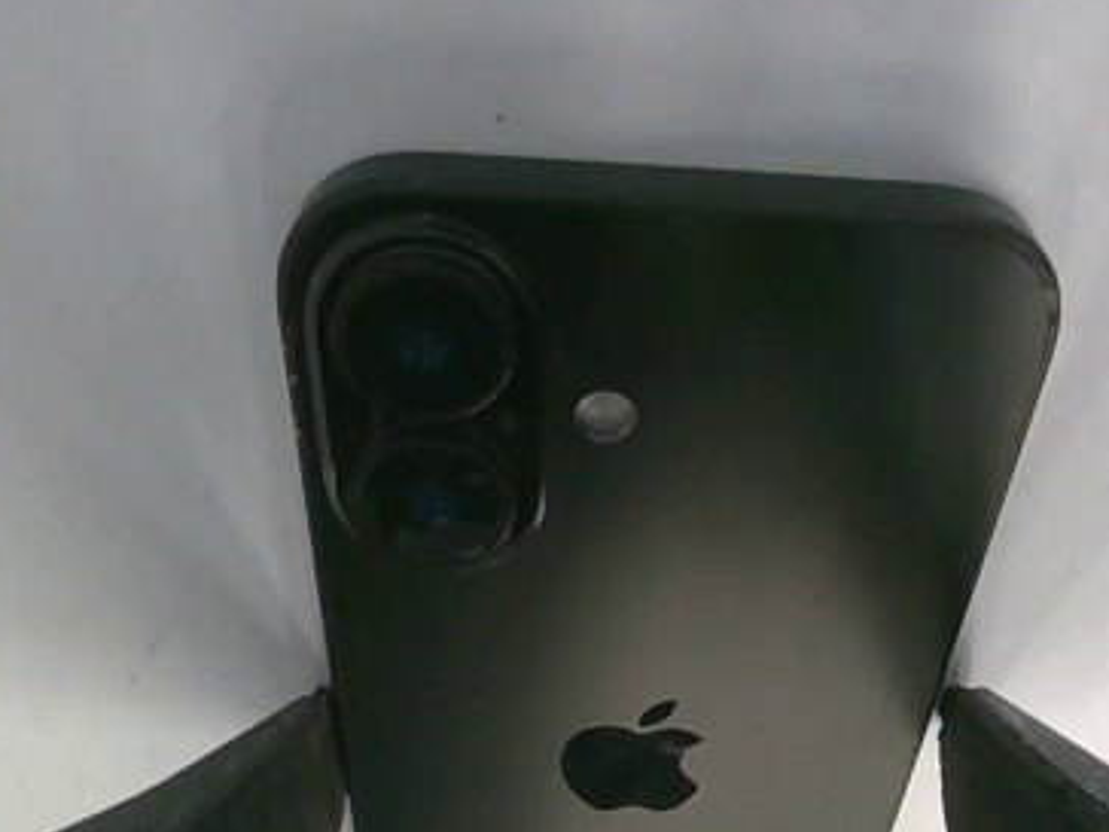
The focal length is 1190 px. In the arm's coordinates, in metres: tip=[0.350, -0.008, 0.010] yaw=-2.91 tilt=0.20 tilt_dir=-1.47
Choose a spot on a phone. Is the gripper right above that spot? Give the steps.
Phone: pixel (659, 440)
Spot straight below the gripper: (638, 720)
Error right in the picture ≈ 0.003 m
Error up in the picture ≈ 0.046 m
Picture right, in the arm's axes = (cos(yaw), sin(yaw)) = (cos(-2.91), sin(-2.91)) = (-0.973, -0.230)
Picture up, in the arm's axes = (-sin(yaw), cos(yaw)) = (0.230, -0.973)
Move = error right · picture right + error up · picture up = 0.003 · (-0.973, -0.230) + 0.046 · (0.230, -0.973) = (0.008, -0.045) m
Goal = tip + move = (0.350, -0.008) + (0.008, -0.045) = (0.358, -0.053) m
Distance to move = √(0.008² + (-0.045)²) = 0.046 m
Lined up (within 0.02 m)? 0.046 ≥ 0.02, so no
